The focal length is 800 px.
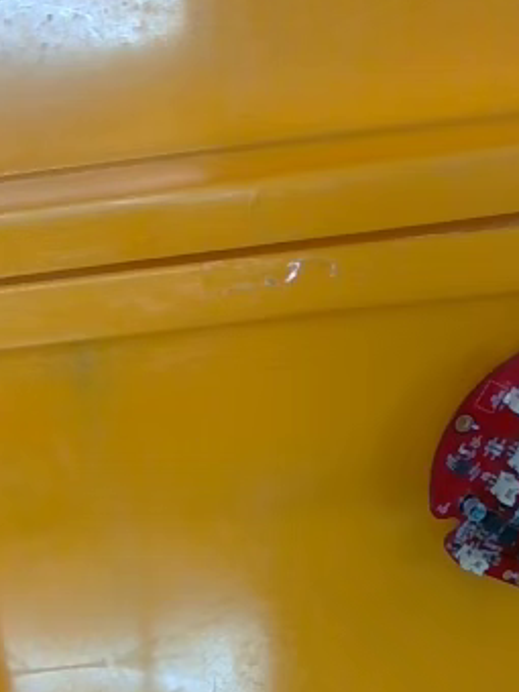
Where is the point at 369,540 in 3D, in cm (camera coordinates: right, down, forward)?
(3.9, 6.8, 27.5)

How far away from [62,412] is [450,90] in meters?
0.155

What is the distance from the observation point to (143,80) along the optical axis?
23.6cm

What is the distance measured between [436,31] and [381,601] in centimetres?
18.8

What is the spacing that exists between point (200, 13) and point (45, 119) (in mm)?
53

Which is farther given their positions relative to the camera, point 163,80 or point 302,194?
point 163,80

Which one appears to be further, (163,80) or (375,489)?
(375,489)

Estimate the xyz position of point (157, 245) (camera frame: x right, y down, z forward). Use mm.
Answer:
(-23, -22, 185)

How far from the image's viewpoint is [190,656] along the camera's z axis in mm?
287

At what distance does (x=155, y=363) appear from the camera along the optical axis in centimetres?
25.7

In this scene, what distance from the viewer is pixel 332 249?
0.607ft

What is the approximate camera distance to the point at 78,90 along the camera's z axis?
0.776 ft

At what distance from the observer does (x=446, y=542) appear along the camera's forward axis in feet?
0.869

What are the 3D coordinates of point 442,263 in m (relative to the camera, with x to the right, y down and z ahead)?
(0.042, -0.019, 0.187)

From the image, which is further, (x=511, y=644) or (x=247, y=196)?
(x=511, y=644)

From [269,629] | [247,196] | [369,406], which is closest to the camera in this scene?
[247,196]

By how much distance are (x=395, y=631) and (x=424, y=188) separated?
17.5 centimetres

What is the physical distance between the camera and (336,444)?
266 mm

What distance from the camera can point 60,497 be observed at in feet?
0.881

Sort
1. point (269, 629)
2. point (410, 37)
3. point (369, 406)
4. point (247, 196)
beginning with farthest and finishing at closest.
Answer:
1. point (269, 629)
2. point (369, 406)
3. point (410, 37)
4. point (247, 196)

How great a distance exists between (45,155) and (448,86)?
4.69 inches

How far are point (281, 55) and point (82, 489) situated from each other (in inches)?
5.91

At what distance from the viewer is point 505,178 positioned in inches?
7.16
